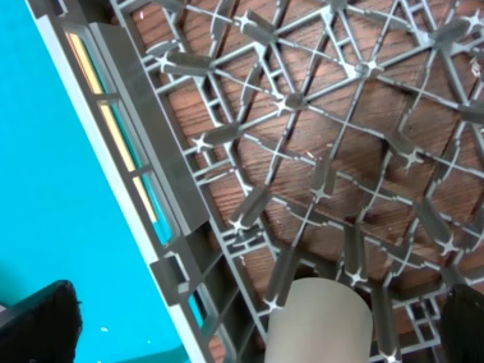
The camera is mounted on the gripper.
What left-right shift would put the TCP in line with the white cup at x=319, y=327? Right: 3.9cm.
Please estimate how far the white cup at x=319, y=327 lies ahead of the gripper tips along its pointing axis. 12.4cm.
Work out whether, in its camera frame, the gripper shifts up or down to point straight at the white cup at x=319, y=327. Down.
